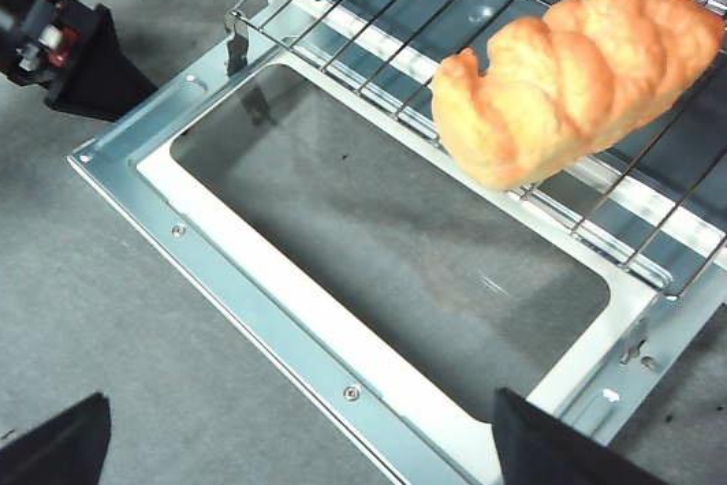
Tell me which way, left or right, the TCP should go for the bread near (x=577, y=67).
right

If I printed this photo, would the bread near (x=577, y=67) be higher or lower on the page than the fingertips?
higher

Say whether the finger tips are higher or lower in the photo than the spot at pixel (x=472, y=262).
lower

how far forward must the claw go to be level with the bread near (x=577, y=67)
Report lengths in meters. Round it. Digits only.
0.12

